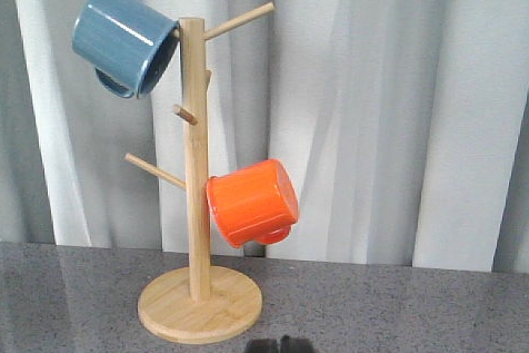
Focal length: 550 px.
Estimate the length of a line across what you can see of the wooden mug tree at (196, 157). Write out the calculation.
True span ≈ 29.4 cm
Opposite edges: (189, 343), (202, 19)
Span in the image = √((202 - 189)² + (343 - 19)²) = 324 px
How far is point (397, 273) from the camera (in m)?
0.663
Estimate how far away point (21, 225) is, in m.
0.717
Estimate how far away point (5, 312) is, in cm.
57.1
